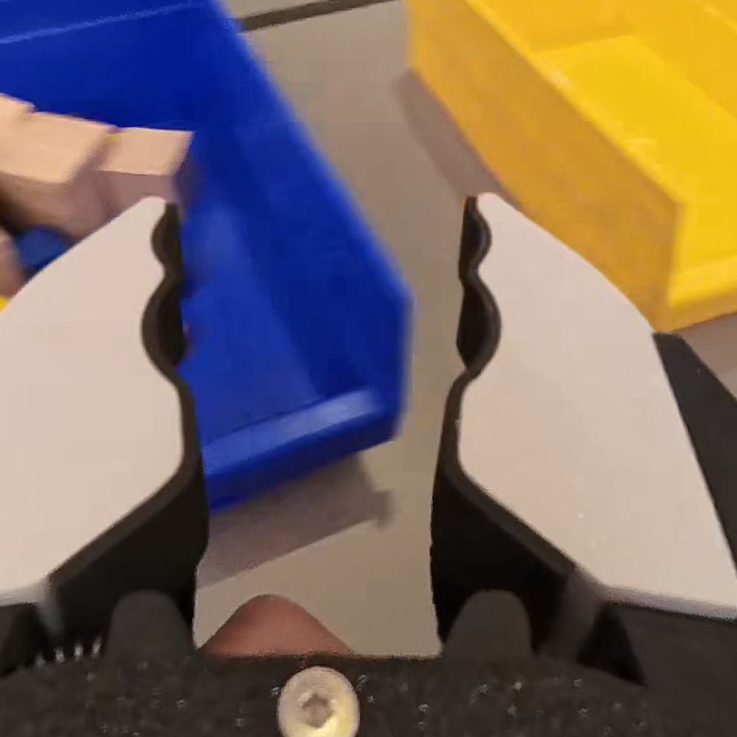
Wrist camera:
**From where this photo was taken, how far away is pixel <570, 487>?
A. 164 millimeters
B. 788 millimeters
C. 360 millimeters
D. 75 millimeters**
D

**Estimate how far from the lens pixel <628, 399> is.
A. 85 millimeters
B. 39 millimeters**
A

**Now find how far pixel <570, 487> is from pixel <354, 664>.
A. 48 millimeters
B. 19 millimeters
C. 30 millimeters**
C

